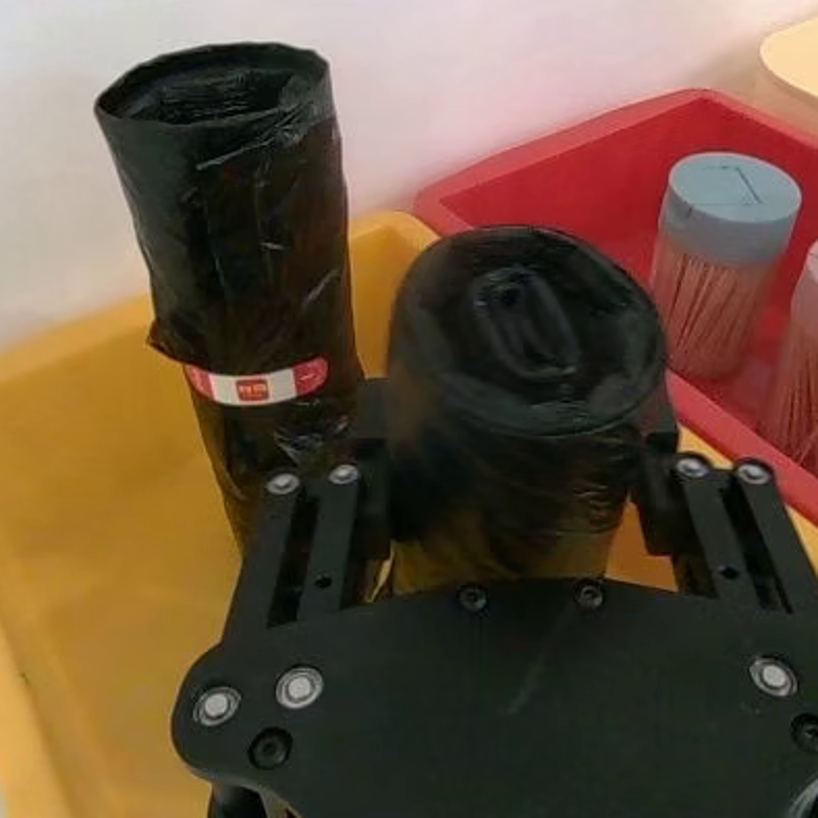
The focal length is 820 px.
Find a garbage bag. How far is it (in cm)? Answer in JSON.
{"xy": [221, 133], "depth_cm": 16.2}
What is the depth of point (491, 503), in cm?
13.4
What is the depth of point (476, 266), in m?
0.14
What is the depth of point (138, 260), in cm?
26.1
